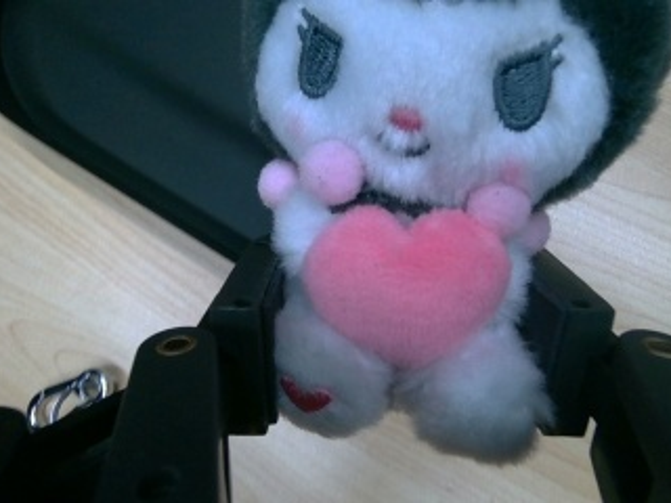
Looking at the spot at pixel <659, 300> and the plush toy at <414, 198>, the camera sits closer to the plush toy at <414, 198>.
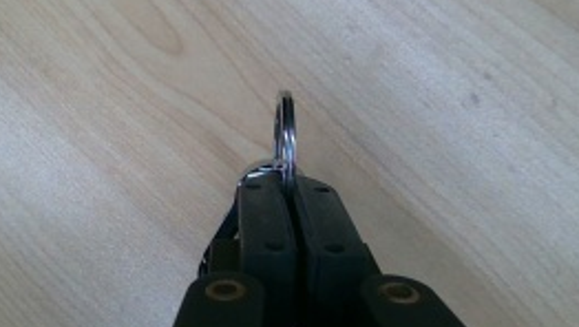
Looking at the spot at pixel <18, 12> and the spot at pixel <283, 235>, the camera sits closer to the spot at pixel <283, 235>.
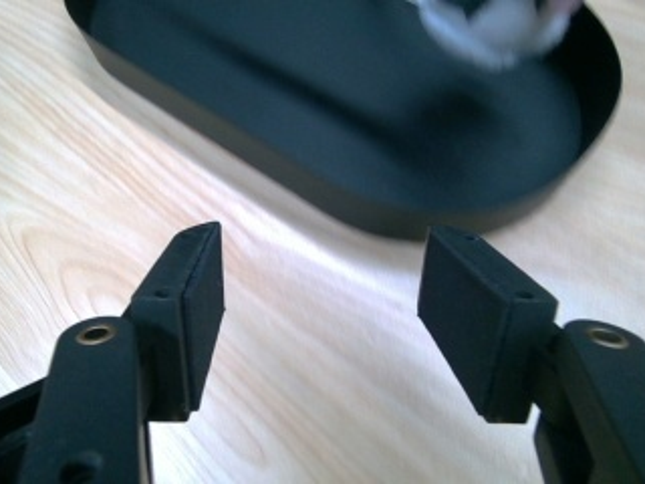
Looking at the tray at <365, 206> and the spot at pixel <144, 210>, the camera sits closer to the tray at <365, 206>.
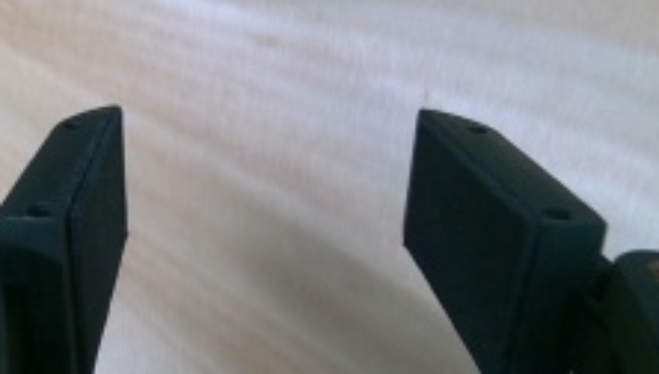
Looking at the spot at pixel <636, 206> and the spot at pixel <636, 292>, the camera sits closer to the spot at pixel <636, 292>.
